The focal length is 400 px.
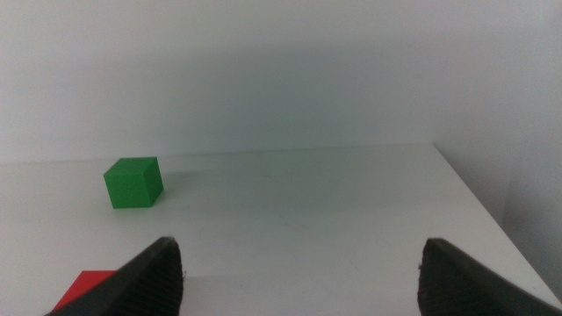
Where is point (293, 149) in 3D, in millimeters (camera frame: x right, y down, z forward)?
(32, -18, 671)

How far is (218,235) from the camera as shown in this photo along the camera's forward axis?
450 mm

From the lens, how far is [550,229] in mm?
583

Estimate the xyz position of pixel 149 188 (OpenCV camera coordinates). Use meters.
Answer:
(-0.164, 0.037, 0.521)

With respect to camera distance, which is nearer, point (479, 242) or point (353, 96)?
point (479, 242)

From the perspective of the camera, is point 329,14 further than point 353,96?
No

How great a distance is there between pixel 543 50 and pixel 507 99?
0.275 feet

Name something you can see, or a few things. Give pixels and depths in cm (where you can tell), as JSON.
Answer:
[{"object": "green cube", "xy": [133, 183], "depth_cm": 50.8}, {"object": "red cube", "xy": [83, 290]}]

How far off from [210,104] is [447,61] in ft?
1.216

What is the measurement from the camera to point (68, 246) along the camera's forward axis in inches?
17.76

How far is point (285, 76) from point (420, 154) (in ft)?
0.795

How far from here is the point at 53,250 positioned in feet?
1.454

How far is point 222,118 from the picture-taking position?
0.650 m

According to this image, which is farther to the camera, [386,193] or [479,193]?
[479,193]

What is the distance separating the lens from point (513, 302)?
8.1 cm

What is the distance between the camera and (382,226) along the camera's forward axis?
44.6cm

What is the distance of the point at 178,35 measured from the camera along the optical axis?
0.598 metres

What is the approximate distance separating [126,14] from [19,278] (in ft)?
1.265
